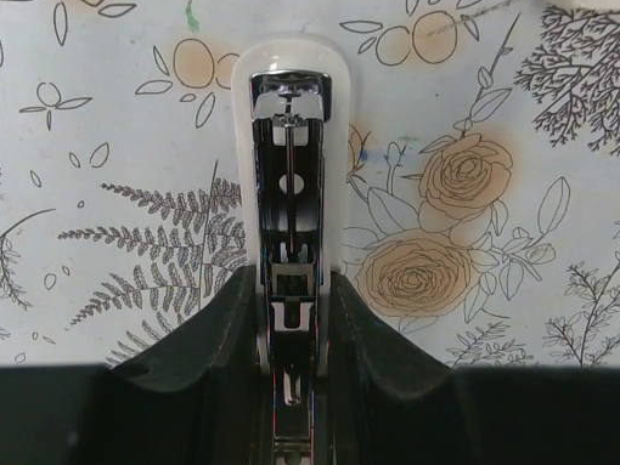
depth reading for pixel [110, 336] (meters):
0.186
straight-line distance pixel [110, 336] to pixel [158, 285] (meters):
0.038
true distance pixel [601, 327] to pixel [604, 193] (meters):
0.062
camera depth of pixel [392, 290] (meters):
0.168
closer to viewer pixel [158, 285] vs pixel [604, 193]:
pixel [604, 193]
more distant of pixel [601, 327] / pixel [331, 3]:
pixel [601, 327]
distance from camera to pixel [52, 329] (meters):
0.184
